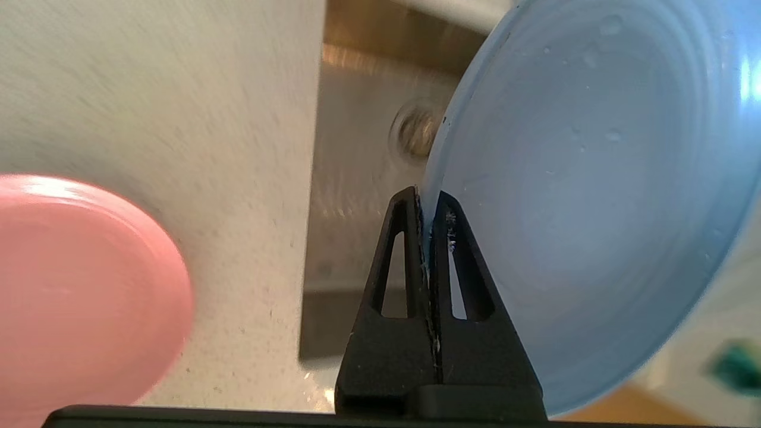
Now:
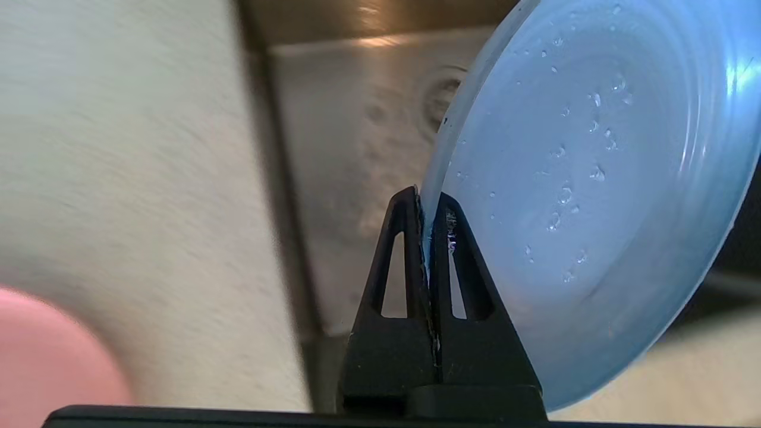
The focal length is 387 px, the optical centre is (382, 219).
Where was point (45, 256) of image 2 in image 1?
[140, 179]
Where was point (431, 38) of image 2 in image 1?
[420, 77]
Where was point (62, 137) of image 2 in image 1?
[180, 91]
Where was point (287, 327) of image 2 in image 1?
[297, 275]
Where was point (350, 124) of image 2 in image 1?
[342, 125]
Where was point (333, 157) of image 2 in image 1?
[322, 148]
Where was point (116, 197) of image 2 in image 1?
[207, 148]
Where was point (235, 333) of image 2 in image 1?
[260, 271]
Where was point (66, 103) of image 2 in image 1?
[191, 67]
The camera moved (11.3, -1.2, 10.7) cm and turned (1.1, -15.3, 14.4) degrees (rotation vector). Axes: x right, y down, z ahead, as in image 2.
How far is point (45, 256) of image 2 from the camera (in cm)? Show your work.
Match in image 1: (140, 179)
Lens distortion: small
Without the rotation = (140, 179) rotated by (-1.1, 15.3, -14.4) degrees = (264, 233)
Shift in x = 264 - 45 = 219 px
Pixels from centre = 264 - 382 = -118 px
Depth = (focal length * move right - pixels from centre * move ahead) / shift = (387 * 11.3 - (-118) * 10.7) / 219 = (4373.1 - (-1262.6)) / 219 = 5635.7 / 219 = 25.7 cm
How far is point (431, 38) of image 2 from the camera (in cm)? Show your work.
Match in image 1: (420, 77)
Lens distortion: small
Without the rotation = (420, 77) rotated by (-1.1, 15.3, -14.4) degrees = (489, 60)
Shift in x = 489 - 431 = 58 px
Pixels from centre = 489 - 382 = 107 px
Depth = (focal length * move right - pixels from centre * move ahead) / shift = (387 * 11.3 - 107 * 10.7) / 58 = (4373.1 - 1144.9) / 58 = 3228.2 / 58 = 55.7 cm
